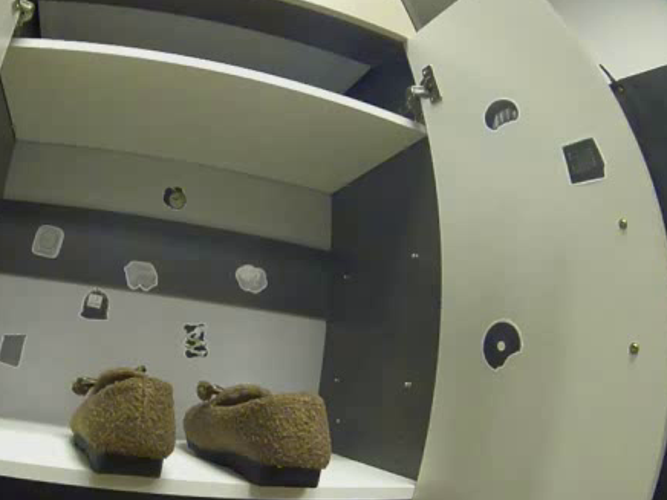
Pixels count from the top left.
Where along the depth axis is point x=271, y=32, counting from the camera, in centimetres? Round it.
66
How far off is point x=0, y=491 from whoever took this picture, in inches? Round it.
18
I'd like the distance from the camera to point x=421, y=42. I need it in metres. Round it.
0.60
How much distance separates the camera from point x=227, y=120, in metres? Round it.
0.61
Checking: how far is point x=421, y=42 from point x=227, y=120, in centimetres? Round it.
30
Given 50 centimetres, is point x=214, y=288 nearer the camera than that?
no
